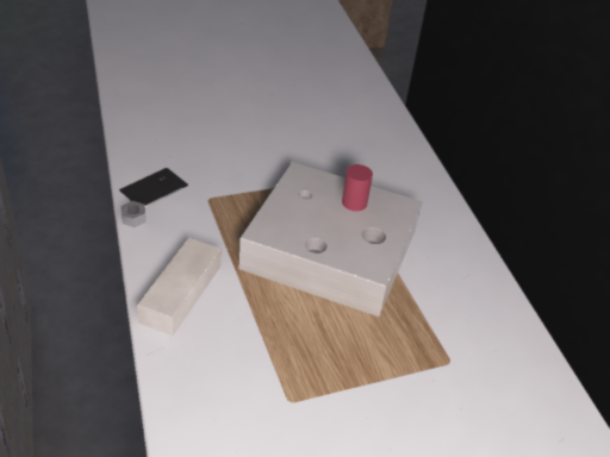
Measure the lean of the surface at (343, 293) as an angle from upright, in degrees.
0
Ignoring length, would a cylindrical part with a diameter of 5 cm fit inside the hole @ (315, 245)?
no
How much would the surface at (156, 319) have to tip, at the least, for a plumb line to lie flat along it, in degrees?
1
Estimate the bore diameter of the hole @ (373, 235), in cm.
3
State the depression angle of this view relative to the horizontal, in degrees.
42
